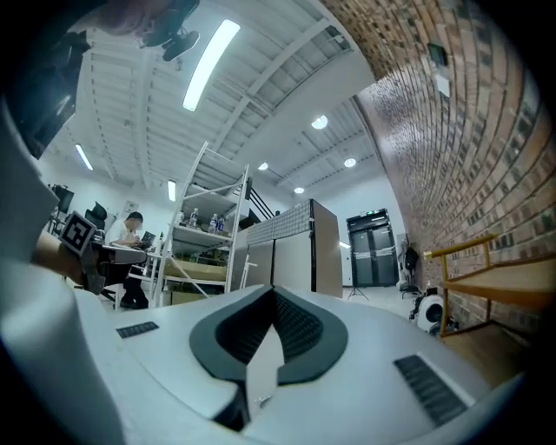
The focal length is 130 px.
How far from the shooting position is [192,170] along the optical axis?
1079 mm

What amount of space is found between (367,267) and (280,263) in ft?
14.944

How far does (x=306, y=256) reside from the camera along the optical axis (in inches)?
66.40

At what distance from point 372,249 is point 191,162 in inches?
264.51

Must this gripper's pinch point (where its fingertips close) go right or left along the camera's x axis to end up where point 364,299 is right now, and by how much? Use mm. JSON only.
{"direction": "right", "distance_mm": 2234}

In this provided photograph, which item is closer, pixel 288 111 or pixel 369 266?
pixel 288 111

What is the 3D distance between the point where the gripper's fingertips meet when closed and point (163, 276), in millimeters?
1127

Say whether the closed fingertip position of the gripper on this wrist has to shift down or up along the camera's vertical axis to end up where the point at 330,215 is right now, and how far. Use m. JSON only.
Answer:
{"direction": "up", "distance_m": 0.140}

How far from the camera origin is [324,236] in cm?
186.2

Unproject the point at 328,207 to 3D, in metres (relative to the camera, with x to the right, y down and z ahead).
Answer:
(2.797, -0.657, 6.422)

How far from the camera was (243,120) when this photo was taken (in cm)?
177.0

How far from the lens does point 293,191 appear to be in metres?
8.030

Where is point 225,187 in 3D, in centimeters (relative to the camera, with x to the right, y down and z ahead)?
(-50.5, -33.9, 128.9)

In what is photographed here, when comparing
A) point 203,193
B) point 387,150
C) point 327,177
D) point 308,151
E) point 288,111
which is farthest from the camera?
point 327,177

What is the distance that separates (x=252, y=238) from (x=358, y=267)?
4658 mm

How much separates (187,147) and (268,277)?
301.2 centimetres

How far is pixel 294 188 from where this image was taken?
7.720m

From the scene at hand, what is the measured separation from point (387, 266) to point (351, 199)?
3.284m

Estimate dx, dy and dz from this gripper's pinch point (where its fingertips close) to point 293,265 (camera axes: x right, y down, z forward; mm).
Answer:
(283, 612, 1740)

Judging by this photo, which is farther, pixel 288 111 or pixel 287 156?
pixel 287 156

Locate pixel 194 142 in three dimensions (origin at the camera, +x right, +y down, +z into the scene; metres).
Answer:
(-1.561, -1.504, 2.107)

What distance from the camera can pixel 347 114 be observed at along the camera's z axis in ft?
11.612

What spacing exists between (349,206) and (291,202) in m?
3.282

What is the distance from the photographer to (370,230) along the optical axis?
188.78 inches

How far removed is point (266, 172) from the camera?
6.710 m

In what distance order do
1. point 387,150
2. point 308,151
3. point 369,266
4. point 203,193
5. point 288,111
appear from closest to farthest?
point 203,193 < point 288,111 < point 387,150 < point 369,266 < point 308,151

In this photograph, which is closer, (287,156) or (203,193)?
(203,193)
